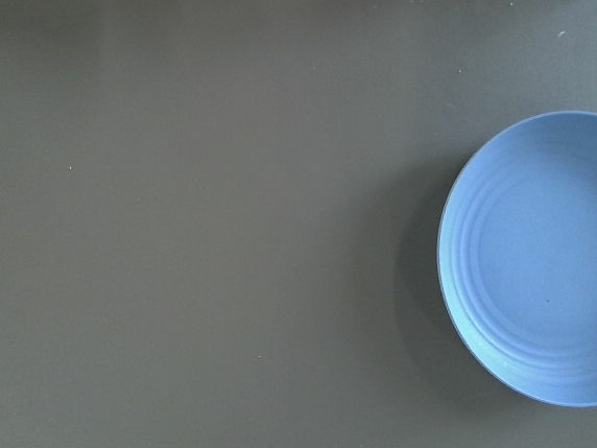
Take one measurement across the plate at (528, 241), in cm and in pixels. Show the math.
Actual size ≈ 20.7 cm
Edge pixels: (527, 119), (527, 395)
Size in pixels = 395 - 119 = 276 px
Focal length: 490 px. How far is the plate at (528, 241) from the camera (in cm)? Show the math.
Depth = focal length × actual size / size in pixels = 490 × 20.7 / 276 = 36.8 cm
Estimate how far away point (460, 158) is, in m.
0.396
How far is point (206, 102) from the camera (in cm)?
37.9
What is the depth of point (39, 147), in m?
0.365
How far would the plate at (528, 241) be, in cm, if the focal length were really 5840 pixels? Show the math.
Depth = focal length × actual size / size in pixels = 5840 × 20.7 / 276 = 438.0 cm
